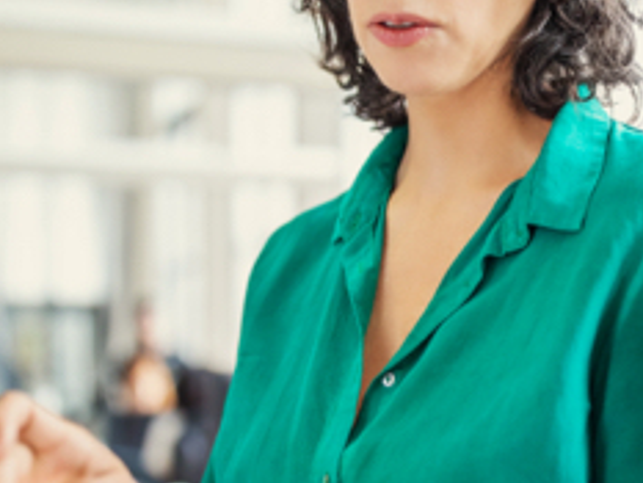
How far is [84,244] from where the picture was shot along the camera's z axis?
1212 centimetres

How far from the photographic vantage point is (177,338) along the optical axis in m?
11.1

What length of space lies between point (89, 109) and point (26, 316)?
2.13 m

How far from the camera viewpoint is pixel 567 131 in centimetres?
105

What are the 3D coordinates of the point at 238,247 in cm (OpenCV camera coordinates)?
(-62, 4, 973)

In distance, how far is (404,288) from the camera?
1.11m

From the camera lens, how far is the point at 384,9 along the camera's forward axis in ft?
3.48

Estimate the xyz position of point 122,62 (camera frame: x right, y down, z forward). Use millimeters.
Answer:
(-491, -449, 3226)

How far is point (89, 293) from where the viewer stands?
12034 millimetres

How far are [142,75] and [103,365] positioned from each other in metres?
8.46

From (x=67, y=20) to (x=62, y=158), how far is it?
38.3 inches

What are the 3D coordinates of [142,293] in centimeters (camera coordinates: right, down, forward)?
(-161, 48, 1163)

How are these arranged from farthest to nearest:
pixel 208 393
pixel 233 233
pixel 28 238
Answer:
pixel 28 238, pixel 233 233, pixel 208 393

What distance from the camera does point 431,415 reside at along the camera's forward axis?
3.17ft

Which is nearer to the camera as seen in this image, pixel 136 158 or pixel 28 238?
pixel 136 158

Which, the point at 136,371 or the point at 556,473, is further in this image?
the point at 136,371

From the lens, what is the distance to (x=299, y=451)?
41.9 inches

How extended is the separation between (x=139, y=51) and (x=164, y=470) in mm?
3749

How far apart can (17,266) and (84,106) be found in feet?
5.46

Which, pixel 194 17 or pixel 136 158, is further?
pixel 136 158

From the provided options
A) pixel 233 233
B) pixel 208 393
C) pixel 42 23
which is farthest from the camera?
pixel 233 233

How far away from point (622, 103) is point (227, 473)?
599 mm

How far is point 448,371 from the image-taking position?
0.99 meters
